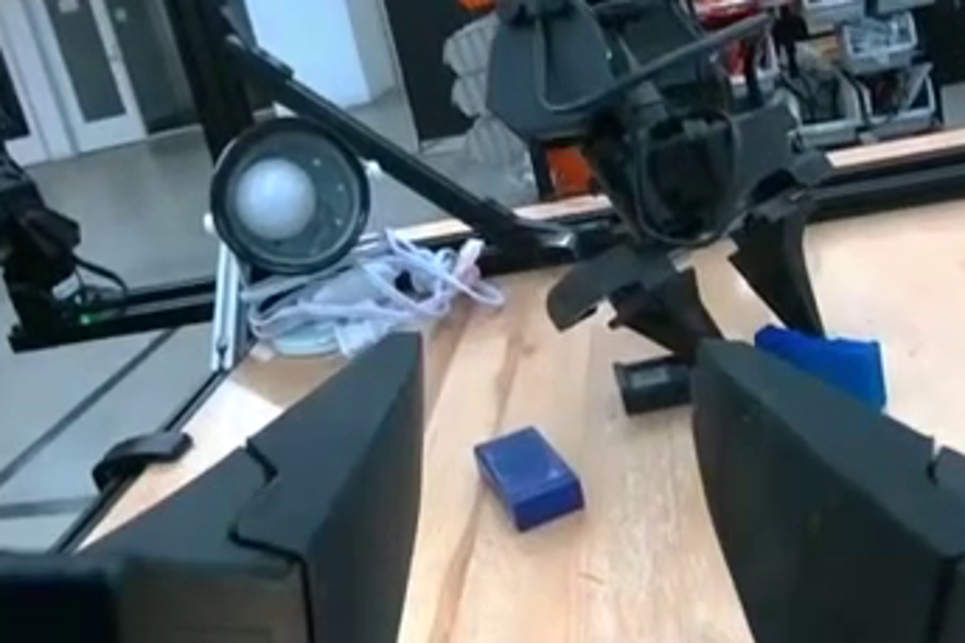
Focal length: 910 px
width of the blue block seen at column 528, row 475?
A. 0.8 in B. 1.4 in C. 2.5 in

B.

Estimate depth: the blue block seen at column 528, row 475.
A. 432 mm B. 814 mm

A.

